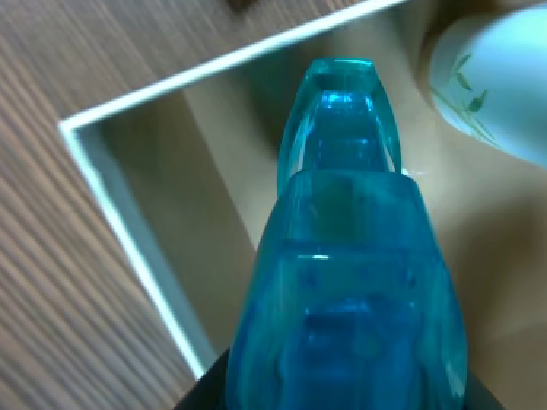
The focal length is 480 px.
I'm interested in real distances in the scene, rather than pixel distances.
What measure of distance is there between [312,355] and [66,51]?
0.200m

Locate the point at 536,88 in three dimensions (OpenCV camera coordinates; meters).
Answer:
(0.056, -0.025, 0.094)

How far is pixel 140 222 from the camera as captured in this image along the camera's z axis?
0.132 metres

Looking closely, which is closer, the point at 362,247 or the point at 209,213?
the point at 362,247

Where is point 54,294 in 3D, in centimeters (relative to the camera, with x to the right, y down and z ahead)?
(-10.8, 4.5, 25.7)

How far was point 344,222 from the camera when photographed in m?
0.069

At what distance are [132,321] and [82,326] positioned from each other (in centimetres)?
2.6

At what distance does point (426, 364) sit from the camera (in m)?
0.061

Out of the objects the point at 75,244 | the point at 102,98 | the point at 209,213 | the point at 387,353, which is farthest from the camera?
the point at 75,244

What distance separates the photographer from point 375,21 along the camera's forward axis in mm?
201

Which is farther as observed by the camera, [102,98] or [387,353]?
[102,98]

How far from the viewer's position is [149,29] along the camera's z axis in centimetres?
21.0

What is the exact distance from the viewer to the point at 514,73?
10.2 centimetres

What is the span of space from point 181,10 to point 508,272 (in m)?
0.202

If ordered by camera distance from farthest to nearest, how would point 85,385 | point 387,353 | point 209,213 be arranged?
point 85,385, point 209,213, point 387,353

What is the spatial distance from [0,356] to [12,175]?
0.103 m

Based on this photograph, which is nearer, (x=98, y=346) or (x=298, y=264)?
(x=298, y=264)

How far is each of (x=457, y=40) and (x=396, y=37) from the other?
6.0 centimetres

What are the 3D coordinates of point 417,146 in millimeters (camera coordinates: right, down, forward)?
(69, -28, 217)

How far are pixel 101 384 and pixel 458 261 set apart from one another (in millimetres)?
204

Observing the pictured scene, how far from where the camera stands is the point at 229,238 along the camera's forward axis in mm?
213

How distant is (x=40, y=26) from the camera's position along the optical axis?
0.701 feet

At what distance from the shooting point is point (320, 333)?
0.199 feet
